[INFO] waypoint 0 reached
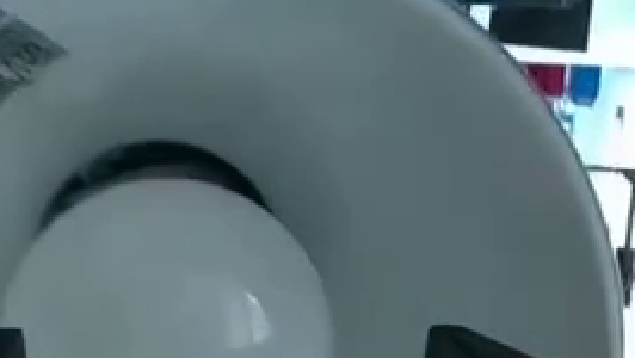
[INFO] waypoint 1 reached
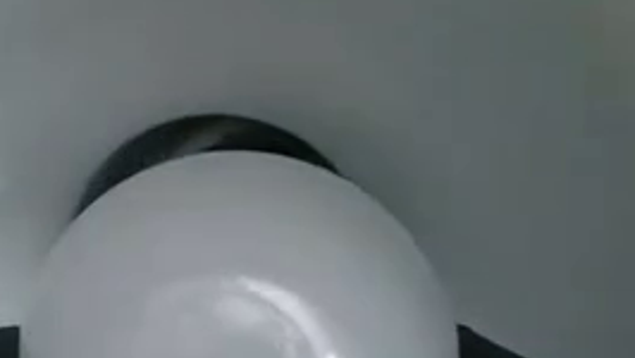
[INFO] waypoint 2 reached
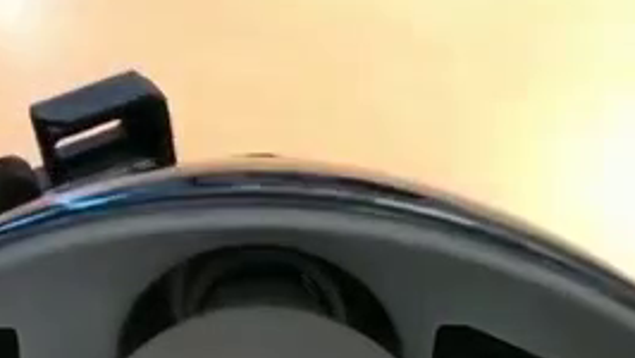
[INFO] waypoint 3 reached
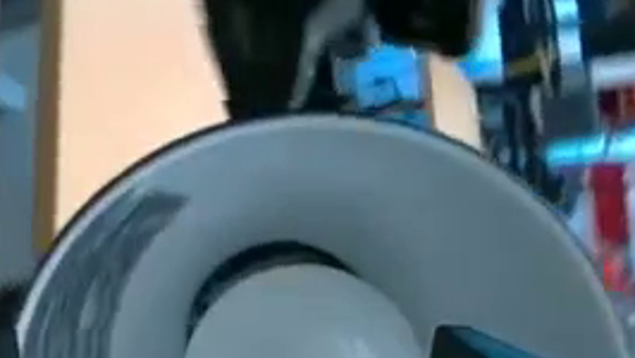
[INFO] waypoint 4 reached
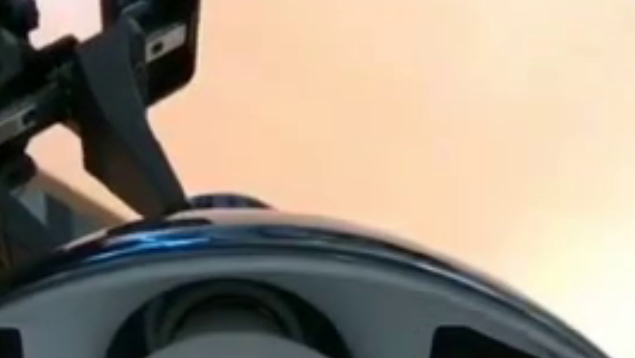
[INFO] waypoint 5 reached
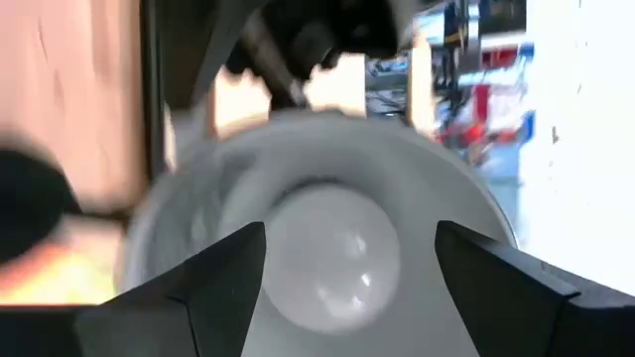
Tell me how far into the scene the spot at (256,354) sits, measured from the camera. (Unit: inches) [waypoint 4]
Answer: Measured from the camera, the spot at (256,354) is 4.9 inches away.
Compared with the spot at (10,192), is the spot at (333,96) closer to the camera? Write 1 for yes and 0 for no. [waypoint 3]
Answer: 1
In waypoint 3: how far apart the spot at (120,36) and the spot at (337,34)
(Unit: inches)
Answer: The spot at (120,36) and the spot at (337,34) are 18.9 inches apart.
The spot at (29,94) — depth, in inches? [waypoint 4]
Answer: The distance from the camera to the spot at (29,94) comes out to 10.2 inches.
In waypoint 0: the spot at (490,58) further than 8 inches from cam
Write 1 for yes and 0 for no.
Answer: 0
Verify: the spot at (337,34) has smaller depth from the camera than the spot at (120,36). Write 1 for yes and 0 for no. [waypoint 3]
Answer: 1
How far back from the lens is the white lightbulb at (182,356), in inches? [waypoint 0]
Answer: In camera coordinates, the white lightbulb at (182,356) has a depth of 6.2 inches.
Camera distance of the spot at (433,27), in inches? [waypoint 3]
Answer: As far as I can tell, the spot at (433,27) is 13.4 inches from the camera.
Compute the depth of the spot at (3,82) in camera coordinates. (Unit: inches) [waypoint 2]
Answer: From where the picture was taken, the spot at (3,82) is about 28.7 inches away.
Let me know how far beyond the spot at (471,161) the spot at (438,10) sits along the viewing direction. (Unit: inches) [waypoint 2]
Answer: Relative to the camera, the spot at (438,10) is deeper than the spot at (471,161) by 6.1 inches.
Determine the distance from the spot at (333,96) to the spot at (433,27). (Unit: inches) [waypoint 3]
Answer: The 3D distance between the spot at (333,96) and the spot at (433,27) comes to 2.1 inches.
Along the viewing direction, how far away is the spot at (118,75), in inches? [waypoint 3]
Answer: The distance between the lens and the spot at (118,75) is 28.9 inches.
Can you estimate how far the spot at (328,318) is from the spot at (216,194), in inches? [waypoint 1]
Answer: A string stretched from the spot at (216,194) to the spot at (328,318) would measure 0.7 inches.
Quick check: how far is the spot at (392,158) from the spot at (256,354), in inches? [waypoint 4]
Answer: The spot at (392,158) and the spot at (256,354) are 25.0 inches apart.
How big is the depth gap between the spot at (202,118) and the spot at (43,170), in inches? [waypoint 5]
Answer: Compared with the spot at (43,170), the spot at (202,118) is farther from the lens by 7.7 inches.
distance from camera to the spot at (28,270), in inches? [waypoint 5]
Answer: The camera sees the spot at (28,270) at a depth of 11.7 inches.
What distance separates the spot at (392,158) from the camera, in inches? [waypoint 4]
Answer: From where the picture was taken, the spot at (392,158) is about 29.6 inches away.
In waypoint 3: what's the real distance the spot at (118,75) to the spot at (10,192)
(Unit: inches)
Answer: Measured in 3D, the distance from the spot at (118,75) to the spot at (10,192) is 8.7 inches.
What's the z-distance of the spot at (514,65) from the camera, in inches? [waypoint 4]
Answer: The spot at (514,65) sits 35.8 inches from the camera.
